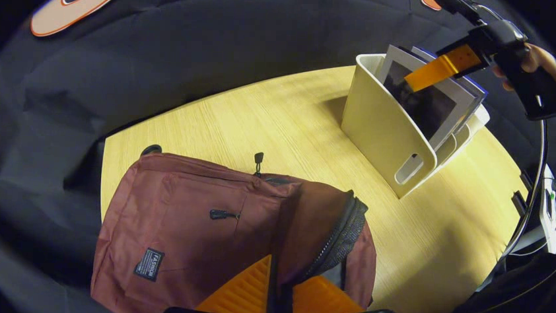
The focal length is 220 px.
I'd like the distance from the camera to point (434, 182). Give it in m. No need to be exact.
0.36 m.

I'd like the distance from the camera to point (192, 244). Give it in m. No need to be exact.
0.21 m.

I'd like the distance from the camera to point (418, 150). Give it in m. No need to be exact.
0.27 m.

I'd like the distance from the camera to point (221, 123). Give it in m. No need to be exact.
0.45 m.

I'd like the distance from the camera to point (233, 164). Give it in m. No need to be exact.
0.38 m.

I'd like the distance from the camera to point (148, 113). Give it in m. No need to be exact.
0.45 m.

